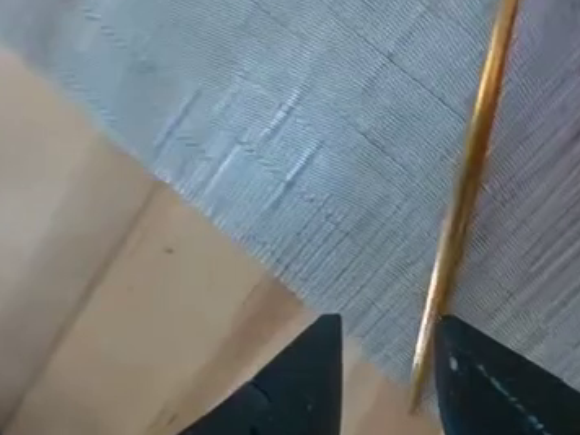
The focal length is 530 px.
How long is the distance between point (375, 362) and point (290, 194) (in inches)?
2.68

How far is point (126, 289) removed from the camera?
0.732 ft

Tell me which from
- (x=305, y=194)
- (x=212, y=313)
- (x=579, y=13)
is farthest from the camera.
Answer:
(x=212, y=313)

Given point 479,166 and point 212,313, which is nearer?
point 479,166

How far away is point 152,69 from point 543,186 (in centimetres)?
14.5

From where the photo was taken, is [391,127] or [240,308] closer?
[391,127]

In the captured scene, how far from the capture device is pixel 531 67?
0.16m

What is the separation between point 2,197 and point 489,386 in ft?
0.76

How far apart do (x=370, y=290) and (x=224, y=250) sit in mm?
58

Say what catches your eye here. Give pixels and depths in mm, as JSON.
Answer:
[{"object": "gold spoon", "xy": [470, 175], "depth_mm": 167}]

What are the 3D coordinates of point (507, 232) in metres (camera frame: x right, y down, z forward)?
(0.071, 0.005, 0.165)

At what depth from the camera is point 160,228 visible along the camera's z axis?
0.21 m

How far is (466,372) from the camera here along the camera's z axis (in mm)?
80

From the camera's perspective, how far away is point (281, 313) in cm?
19.9

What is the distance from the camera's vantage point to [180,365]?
21.9 cm

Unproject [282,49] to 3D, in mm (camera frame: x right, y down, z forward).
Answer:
(-2, -57, 185)

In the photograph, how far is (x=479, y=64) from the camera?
0.533 feet

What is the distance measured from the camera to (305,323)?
196mm
